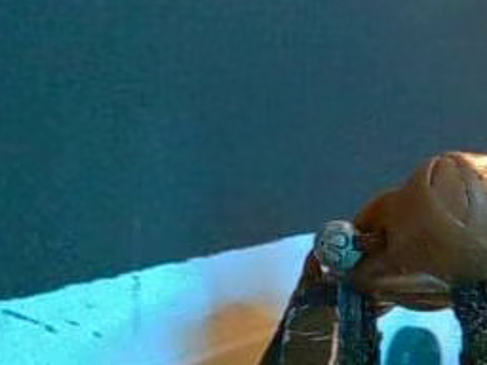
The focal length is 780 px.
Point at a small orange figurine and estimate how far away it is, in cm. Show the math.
Pixel: (440, 230)
Endpoints: (426, 164), (479, 278)
Span in pixels = √((479 − 426)² + (278 − 164)²) = 126 px
Real span ≈ 1.5 cm
Distance from the camera = focal length × real span / span in pixels = 780 × 1.5 / 126 = 9.3 cm
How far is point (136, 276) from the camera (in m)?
0.131
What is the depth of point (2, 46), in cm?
11.4
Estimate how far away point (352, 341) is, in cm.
8.7
